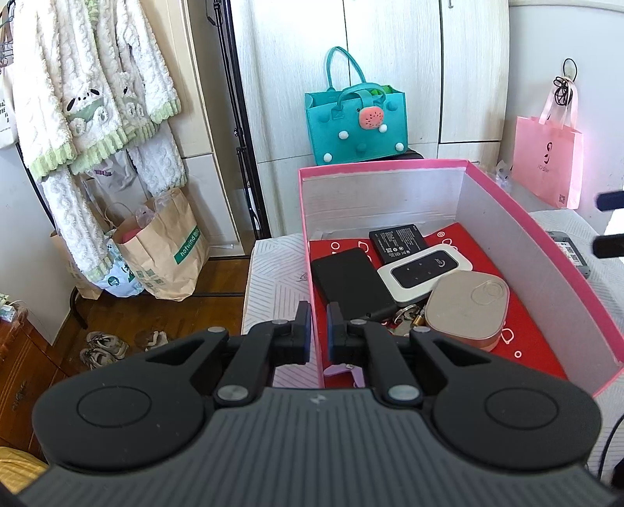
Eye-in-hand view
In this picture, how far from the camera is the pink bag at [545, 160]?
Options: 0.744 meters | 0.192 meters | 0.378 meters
0.744 meters
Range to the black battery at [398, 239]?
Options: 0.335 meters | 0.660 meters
0.335 meters
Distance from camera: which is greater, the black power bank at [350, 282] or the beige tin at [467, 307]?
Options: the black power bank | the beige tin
the black power bank
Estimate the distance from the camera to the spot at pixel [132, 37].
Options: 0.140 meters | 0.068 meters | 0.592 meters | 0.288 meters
0.592 meters
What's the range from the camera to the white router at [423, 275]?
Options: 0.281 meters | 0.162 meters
0.281 meters
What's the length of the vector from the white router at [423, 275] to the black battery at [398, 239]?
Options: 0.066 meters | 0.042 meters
0.066 meters
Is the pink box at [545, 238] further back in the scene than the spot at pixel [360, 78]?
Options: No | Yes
No
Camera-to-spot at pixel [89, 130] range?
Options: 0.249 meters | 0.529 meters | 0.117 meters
0.529 meters
